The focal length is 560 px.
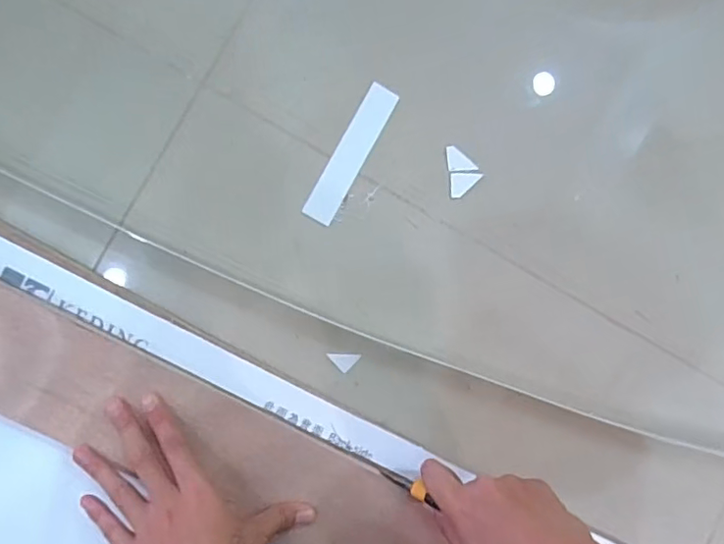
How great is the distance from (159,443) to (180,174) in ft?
0.688

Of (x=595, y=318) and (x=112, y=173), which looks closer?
(x=112, y=173)

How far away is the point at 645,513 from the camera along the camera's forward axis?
0.513 m

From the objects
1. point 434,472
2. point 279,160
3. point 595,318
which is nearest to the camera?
point 434,472

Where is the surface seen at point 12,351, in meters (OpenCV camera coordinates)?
(-0.253, 0.057, 0.404)

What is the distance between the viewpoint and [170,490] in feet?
1.260

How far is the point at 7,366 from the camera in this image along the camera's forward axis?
0.404 m

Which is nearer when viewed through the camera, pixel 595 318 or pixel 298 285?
pixel 298 285

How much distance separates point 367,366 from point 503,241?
164 millimetres

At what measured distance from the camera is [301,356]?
465 mm

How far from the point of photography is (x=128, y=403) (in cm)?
41.3

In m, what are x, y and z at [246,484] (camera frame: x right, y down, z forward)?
(-0.089, 0.163, 0.429)

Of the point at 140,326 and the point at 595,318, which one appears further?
the point at 595,318

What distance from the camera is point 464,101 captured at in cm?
49.9

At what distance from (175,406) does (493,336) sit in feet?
0.899

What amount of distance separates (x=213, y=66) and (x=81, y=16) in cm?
10.9

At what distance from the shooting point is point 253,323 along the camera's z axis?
46.0 cm

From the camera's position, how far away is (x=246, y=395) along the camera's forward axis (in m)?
0.448

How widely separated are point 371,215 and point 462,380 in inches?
6.43

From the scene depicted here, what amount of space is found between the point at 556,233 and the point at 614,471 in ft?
0.733

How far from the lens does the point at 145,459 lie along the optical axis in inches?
15.68

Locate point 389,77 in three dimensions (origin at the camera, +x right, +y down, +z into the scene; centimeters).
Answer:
(2.4, -16.7, 47.9)

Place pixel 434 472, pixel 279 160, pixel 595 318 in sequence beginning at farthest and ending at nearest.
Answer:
1. pixel 595 318
2. pixel 279 160
3. pixel 434 472
